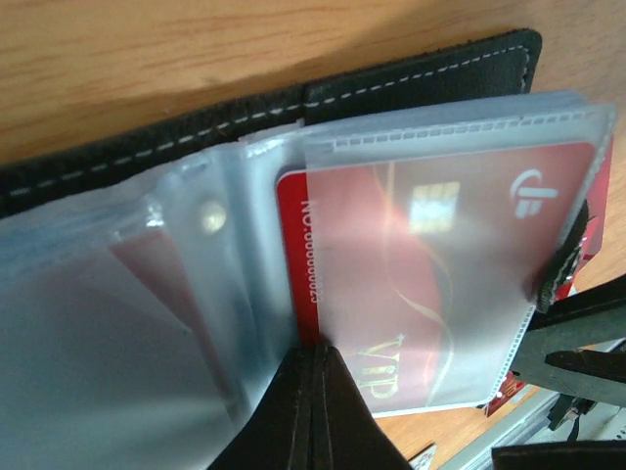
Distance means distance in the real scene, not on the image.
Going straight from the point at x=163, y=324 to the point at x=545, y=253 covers 0.07 metres.
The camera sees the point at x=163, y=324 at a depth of 0.06 metres.
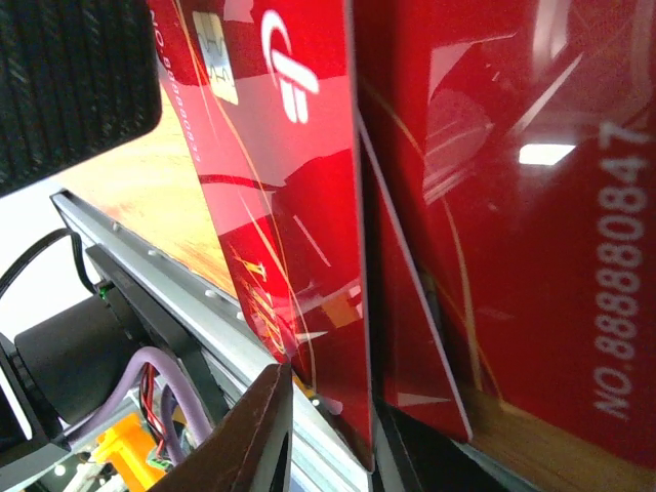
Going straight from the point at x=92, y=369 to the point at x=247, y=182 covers 0.21 metres.
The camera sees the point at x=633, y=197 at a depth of 0.03 metres.
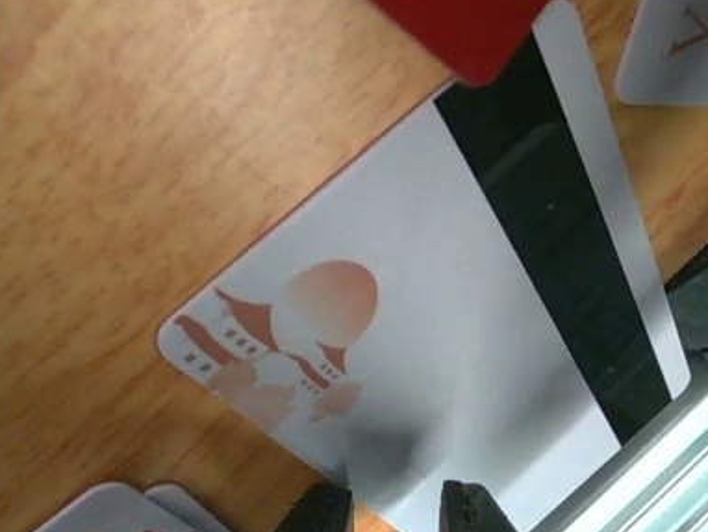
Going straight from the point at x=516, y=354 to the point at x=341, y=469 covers 0.03 metres.
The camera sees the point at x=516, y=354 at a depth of 0.10 metres.
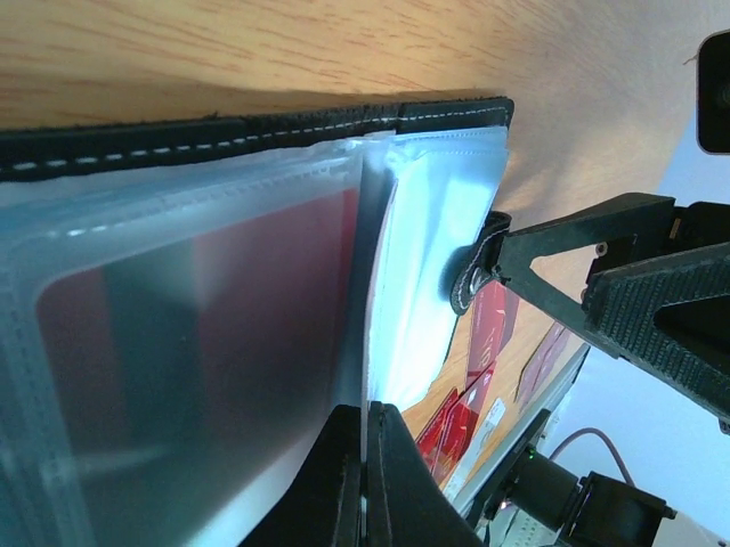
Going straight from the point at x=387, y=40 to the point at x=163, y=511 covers 0.10 metres.
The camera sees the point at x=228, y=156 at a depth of 0.07 metres.
